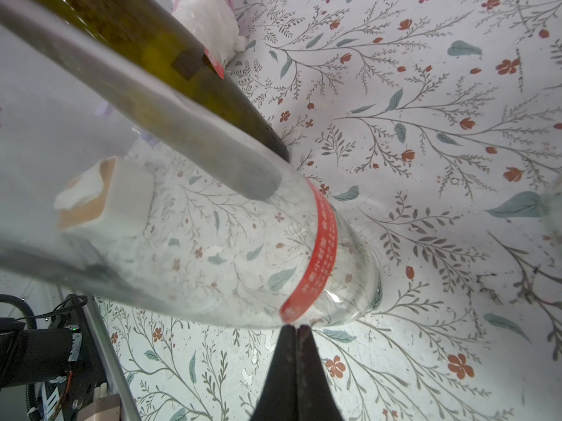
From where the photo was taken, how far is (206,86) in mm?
189

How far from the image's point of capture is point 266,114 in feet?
1.151

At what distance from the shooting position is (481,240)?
0.170 metres

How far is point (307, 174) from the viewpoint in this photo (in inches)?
10.87

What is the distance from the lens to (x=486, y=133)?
0.190 metres

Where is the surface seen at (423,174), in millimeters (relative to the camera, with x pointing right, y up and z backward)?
(131, 31, -207)

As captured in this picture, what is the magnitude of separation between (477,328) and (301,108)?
0.283 meters

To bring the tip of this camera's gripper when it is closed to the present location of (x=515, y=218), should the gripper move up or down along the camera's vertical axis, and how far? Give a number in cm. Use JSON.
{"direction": "up", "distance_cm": 4.4}

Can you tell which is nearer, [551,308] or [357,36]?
[551,308]

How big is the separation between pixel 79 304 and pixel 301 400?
1.527 ft

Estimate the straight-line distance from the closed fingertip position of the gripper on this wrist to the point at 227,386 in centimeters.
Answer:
19.3

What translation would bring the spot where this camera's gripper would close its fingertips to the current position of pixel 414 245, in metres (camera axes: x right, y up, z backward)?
(0.106, 0.021, -0.097)

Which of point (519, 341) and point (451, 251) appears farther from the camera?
point (451, 251)

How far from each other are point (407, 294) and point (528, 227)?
3.75 inches

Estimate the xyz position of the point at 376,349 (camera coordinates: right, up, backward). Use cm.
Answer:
(7.6, -10.3, -18.4)

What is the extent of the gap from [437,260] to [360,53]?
0.256 metres

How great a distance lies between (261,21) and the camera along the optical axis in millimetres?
455

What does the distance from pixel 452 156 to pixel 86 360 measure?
514 mm

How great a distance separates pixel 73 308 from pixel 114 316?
0.211 feet

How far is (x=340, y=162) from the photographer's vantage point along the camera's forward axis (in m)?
0.257

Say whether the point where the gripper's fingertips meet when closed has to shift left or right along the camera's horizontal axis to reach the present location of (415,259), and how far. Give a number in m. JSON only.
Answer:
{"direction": "right", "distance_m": 0.105}

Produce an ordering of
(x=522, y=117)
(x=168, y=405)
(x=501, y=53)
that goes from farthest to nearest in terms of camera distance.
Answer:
(x=168, y=405) → (x=501, y=53) → (x=522, y=117)

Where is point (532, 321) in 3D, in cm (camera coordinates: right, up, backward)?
(16.3, -6.7, -14.3)

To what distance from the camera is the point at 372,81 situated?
0.271 m

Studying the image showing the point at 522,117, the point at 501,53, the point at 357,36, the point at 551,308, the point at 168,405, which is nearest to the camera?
the point at 551,308

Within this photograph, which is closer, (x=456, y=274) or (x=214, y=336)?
(x=456, y=274)

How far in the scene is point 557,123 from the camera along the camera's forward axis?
6.57 inches
